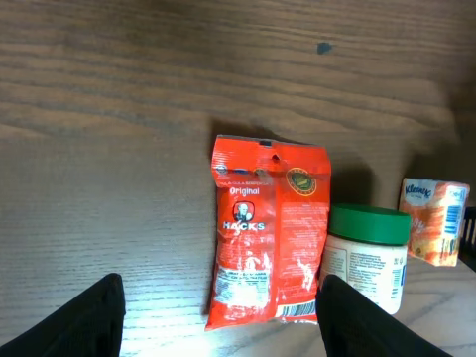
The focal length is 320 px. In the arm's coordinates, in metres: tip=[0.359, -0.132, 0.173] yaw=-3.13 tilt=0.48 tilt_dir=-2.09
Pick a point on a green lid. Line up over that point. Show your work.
Green lid: at (365, 223)
Going straight down, the gripper lands at: (162, 209)
Gap right in the image: about 0.154 m
Gap up in the image: about -0.008 m
Image right, in the arm's axes = (cos(yaw), sin(yaw)) = (cos(-3.13), sin(-3.13)) = (-1.000, -0.012)
Image up, in the arm's axes = (-sin(yaw), cos(yaw)) = (0.012, -1.000)
Move = gap right * image right + gap up * image up = 0.154 * (-1.000, -0.012) + (-0.008) * (0.012, -1.000) = (-0.154, 0.006) m
Target = tip + move = (0.359, -0.132) + (-0.154, 0.006) = (0.205, -0.126) m
Distance to move = sqrt((-0.154)^2 + 0.006^2) = 0.154 m
Already lined up (within 0.02 m)? 0.154 >= 0.02, so no
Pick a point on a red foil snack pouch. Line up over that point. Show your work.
Red foil snack pouch: at (272, 174)
Going straight down, the gripper lands at: (162, 209)
Gap right in the image: about 0.086 m
Gap up in the image: about 0.031 m
Image right, in the arm's axes = (cos(yaw), sin(yaw)) = (cos(-3.13), sin(-3.13)) = (-1.000, -0.012)
Image up, in the arm's axes = (-sin(yaw), cos(yaw)) = (0.012, -1.000)
Move = gap right * image right + gap up * image up = 0.086 * (-1.000, -0.012) + 0.031 * (0.012, -1.000) = (-0.086, -0.032) m
Target = tip + move = (0.359, -0.132) + (-0.086, -0.032) = (0.273, -0.164) m
Distance to move = sqrt((-0.086)^2 + (-0.032)^2) = 0.092 m
Already lined up (within 0.02 m)? 0.092 >= 0.02, so no
